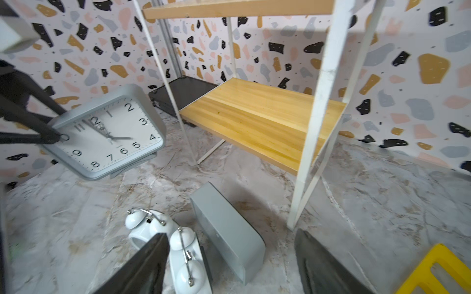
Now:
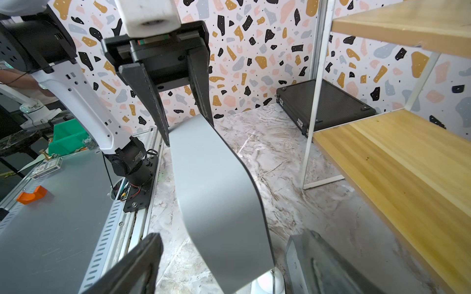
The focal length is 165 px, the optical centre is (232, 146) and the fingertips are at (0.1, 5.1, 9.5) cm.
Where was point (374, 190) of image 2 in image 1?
[226, 129]
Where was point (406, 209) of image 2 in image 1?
[243, 130]
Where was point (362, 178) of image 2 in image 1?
[218, 125]
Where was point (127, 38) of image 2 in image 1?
out of view
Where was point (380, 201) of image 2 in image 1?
[230, 133]
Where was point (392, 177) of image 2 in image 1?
[233, 117]
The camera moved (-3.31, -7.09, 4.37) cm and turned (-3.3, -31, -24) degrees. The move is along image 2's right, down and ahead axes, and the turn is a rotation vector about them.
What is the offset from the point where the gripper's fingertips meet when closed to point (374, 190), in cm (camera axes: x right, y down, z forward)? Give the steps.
In image 1: (226, 129)
Lens distortion: small, but non-square pixels can throw off triangulation
Estimated depth ~ 22.2 cm
Right of the camera ~ 19.2 cm
Down from the camera ~ 5.6 cm
Offset = (right, down, depth) - fingertips = (19.2, 5.6, 22.2) - (0.1, 5.1, 9.5) = (19.1, 0.5, 12.7) cm
If I closed now, would that point be between the fingertips? no
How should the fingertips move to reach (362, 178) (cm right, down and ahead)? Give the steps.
In image 1: (218, 125)
Lens distortion: small, but non-square pixels can throw off triangulation
Estimated depth ~ 23.9 cm
Right of the camera ~ 18.9 cm
Down from the camera ~ 4.4 cm
Offset = (right, down, depth) - fingertips = (18.9, 4.4, 23.9) - (0.1, 5.1, 9.5) = (18.8, -0.7, 14.4) cm
If I closed now, would that point be between the fingertips? no
